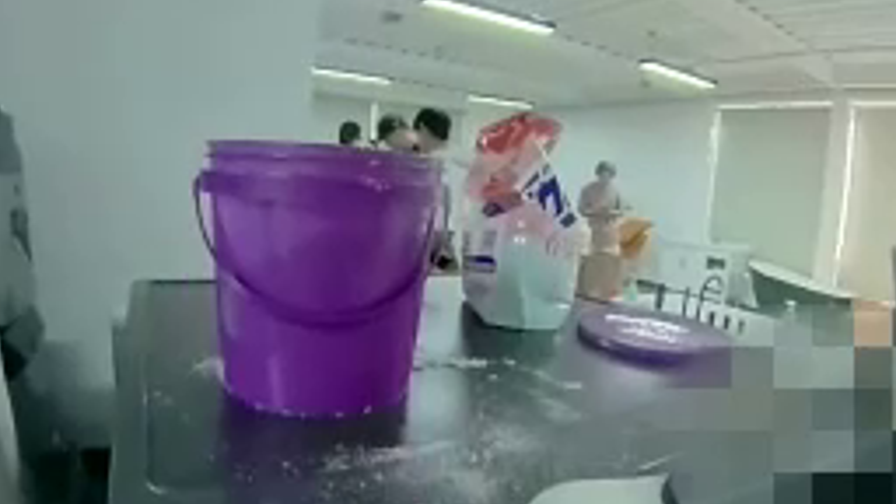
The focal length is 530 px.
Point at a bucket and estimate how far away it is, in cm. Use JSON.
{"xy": [320, 278], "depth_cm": 29.6}
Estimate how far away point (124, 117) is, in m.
1.345
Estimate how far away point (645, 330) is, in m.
0.533
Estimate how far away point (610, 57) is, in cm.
455.3
